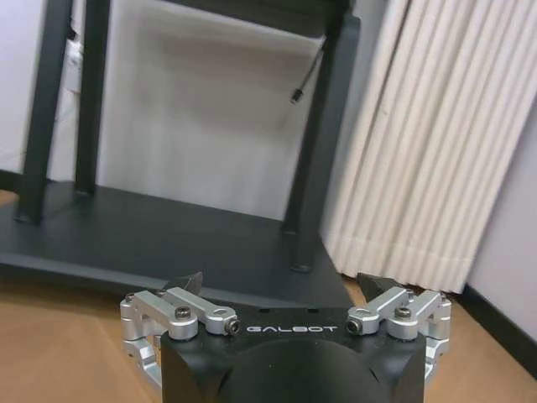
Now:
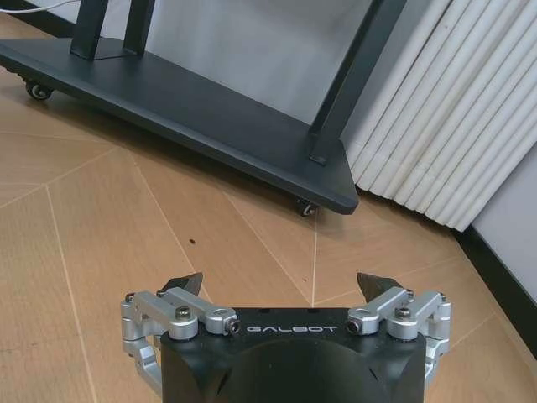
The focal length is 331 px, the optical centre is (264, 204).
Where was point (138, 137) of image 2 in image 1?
[103, 291]
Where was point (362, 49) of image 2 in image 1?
[316, 153]
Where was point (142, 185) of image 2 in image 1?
[115, 363]
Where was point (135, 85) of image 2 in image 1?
[91, 237]
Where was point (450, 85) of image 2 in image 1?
[405, 160]
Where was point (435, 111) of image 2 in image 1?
[399, 186]
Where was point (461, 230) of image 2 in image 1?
[459, 292]
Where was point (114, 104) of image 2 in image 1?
[70, 273]
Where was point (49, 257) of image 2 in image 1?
out of view
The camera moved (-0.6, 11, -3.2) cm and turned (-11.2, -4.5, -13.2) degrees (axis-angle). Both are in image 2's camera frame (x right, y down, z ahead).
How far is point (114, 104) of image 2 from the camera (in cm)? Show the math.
Match in image 1: (70, 273)
Lens distortion: small
Without the rotation = (70, 273) rotated by (11.2, 4.5, 13.2) degrees = (102, 166)
Parallax in y = 166 - 104 = 62 px
Pixels from centre = 166 - 204 = -38 px
Depth = (focal length × move down - pixels from centre × move ahead) / parallax = (331 × 11 - (-38) × (-3.2)) / 62 = (3641 - 121.6) / 62 = 3519.4 / 62 = 56.8 cm
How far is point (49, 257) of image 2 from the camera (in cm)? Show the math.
Match in image 1: out of view, so can't triangulate
Estimated depth ≈ 35.5 cm
